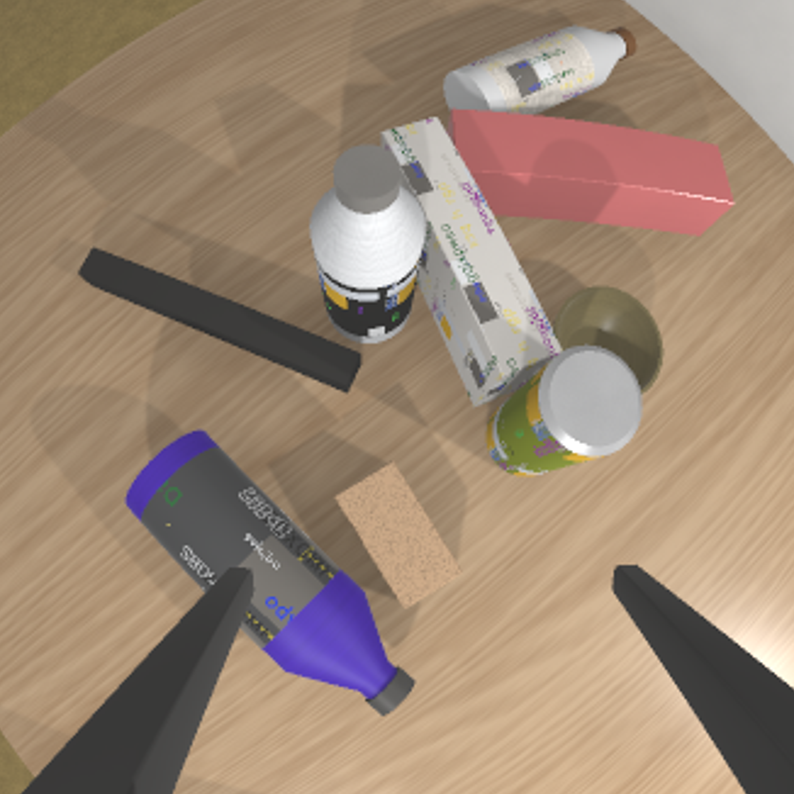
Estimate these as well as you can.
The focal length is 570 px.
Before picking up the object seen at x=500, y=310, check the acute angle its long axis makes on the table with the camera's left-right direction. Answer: 67 degrees
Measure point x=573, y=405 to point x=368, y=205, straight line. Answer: 12.7 centimetres
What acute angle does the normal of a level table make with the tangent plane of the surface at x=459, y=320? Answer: 0 degrees
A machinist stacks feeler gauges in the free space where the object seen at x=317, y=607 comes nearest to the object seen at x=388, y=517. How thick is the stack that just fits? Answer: 1.4 centimetres
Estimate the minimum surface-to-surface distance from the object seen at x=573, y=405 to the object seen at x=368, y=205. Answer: 8.5 centimetres
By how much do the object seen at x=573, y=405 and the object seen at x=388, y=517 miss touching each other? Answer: 5.9 centimetres
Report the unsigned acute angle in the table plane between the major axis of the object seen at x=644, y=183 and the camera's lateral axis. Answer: 0 degrees
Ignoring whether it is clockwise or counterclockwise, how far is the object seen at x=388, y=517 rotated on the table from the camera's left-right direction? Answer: 58 degrees
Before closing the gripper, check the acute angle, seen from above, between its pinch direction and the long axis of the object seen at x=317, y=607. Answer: 44 degrees
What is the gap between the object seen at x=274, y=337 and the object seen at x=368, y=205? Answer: 1.2 centimetres
